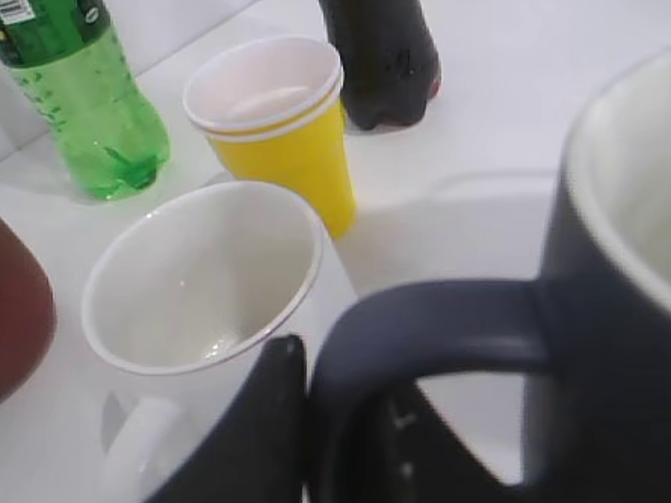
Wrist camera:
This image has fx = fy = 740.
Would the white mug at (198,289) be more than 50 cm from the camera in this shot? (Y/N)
N
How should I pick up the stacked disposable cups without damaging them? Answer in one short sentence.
Grip them lightly around the sides so they don't get crushed.
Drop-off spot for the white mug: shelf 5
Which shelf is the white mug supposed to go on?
Shelf 5
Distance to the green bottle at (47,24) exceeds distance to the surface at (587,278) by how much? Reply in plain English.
From the camera, the green bottle at (47,24) is more distant than the surface at (587,278) by 27 cm.
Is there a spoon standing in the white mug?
No, there isn't.
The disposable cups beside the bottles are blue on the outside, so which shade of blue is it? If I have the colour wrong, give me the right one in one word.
Yellow
